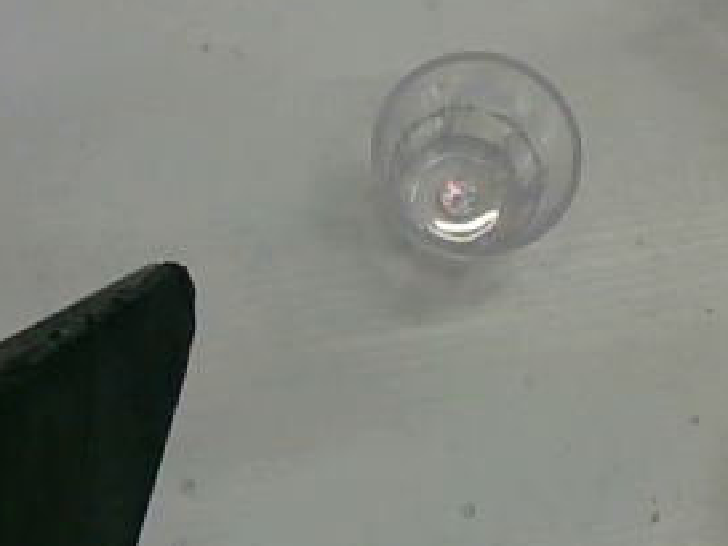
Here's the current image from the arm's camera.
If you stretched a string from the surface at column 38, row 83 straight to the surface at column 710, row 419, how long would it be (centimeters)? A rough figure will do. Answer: about 27 centimeters
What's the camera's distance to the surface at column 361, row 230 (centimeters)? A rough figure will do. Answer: about 38 centimeters
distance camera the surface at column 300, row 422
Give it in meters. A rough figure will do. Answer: about 0.36 meters
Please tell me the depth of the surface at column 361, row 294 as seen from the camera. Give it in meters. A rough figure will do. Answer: about 0.37 meters
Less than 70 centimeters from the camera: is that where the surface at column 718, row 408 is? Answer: yes
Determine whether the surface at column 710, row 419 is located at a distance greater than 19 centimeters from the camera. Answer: yes
